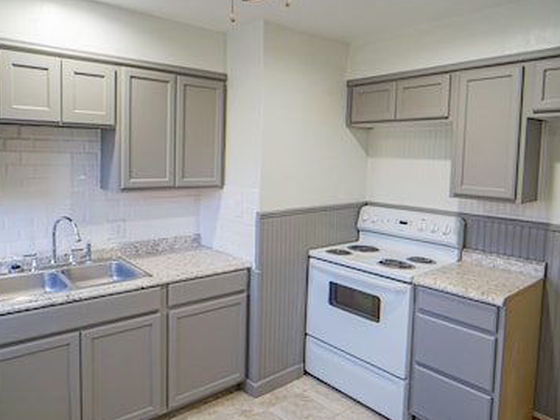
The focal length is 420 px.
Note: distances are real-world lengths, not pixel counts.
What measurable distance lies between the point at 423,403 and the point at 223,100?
2334 mm

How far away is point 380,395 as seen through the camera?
285 centimetres

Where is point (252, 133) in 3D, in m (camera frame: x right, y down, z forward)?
(-0.20, -0.54, 2.83)

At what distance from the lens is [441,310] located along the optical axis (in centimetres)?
256

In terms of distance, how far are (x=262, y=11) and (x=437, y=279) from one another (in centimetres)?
196

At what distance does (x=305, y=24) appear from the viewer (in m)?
2.79

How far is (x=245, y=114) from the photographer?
9.44ft

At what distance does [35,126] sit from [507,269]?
122 inches

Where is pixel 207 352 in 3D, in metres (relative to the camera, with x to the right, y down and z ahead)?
(-0.48, 0.91, 2.76)

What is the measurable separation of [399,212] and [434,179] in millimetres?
362

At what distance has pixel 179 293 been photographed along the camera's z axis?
2.55 meters

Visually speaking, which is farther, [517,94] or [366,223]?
[366,223]

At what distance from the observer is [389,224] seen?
3410 mm

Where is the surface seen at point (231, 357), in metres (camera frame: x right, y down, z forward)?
(-0.35, 0.98, 2.89)

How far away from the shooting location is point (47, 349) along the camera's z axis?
6.74 ft

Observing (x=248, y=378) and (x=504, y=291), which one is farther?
(x=248, y=378)

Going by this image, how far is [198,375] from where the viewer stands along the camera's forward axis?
8.95 ft

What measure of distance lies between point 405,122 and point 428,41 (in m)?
0.56

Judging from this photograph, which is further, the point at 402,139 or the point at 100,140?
the point at 402,139

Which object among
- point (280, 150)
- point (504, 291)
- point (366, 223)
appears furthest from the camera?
point (366, 223)

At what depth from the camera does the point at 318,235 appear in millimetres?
3264

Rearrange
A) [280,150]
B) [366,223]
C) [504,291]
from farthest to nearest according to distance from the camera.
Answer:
[366,223] > [280,150] > [504,291]

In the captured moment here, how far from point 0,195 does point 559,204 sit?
3.36m
